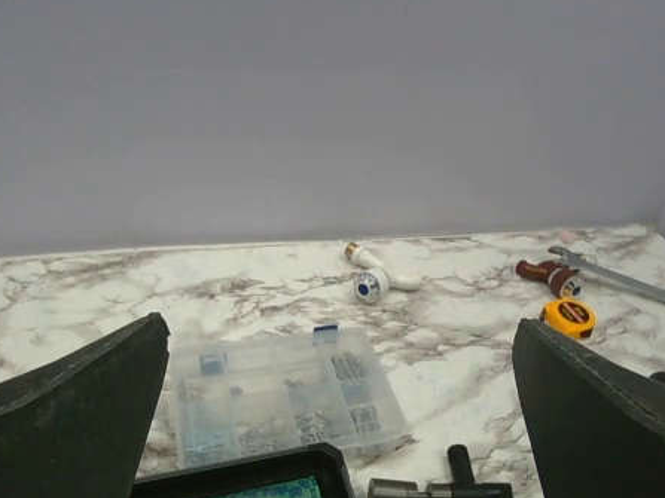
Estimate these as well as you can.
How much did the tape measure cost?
Can't tell from the photo.
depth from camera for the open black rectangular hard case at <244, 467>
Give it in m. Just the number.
0.471
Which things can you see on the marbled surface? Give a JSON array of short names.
["clear compartment box", "tape measure", "white curved fitting with a round blue-and-white end", "brown curved fitting with a round end", "long metal tool", "black open case", "black and grey tool"]
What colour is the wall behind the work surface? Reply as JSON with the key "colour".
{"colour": "grey"}
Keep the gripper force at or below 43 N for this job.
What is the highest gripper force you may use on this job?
43 N
